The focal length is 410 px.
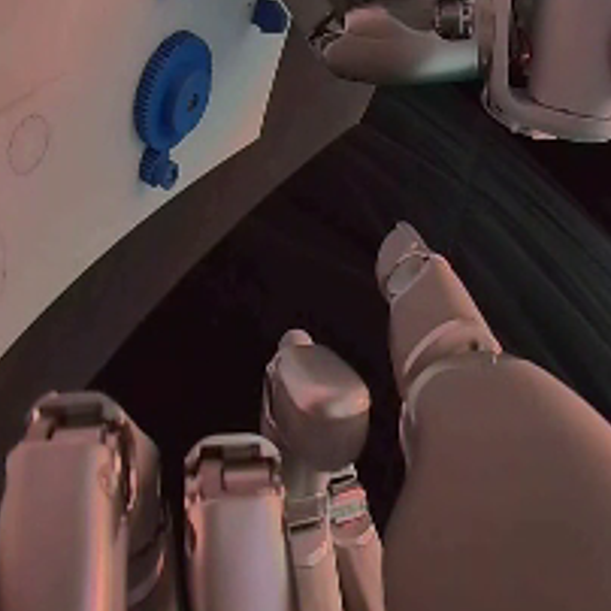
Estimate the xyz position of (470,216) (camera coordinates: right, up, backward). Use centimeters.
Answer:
(56.7, 26.9, -136.2)

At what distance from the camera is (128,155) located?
25.0 centimetres

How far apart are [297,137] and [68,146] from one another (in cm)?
38.1

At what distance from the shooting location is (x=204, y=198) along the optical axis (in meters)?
0.39

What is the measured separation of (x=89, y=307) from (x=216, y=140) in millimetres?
149

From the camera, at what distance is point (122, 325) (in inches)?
13.82

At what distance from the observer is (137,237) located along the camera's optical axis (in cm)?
31.4

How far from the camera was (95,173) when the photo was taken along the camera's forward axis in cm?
22.9

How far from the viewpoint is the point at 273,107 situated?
42.3cm

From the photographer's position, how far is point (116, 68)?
20.3 centimetres

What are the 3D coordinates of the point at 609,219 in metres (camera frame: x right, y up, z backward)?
(2.055, 0.583, -2.313)

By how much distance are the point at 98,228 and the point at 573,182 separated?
2915 millimetres

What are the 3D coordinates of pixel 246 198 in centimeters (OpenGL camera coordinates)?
(-7.2, 10.3, -49.3)

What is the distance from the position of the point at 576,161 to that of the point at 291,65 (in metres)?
2.68

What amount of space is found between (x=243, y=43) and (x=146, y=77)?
0.11m

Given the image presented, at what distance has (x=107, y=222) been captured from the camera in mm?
262

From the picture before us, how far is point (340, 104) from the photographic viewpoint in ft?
2.08
